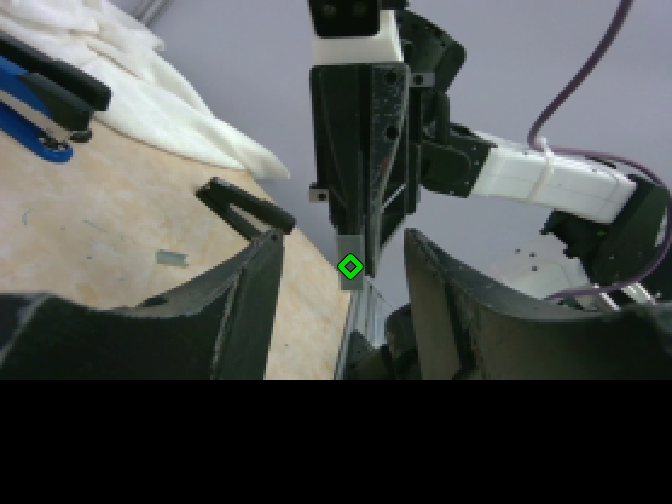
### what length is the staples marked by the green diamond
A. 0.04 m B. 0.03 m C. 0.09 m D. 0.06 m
B. 0.03 m

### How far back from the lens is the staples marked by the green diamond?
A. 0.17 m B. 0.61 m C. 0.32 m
A. 0.17 m

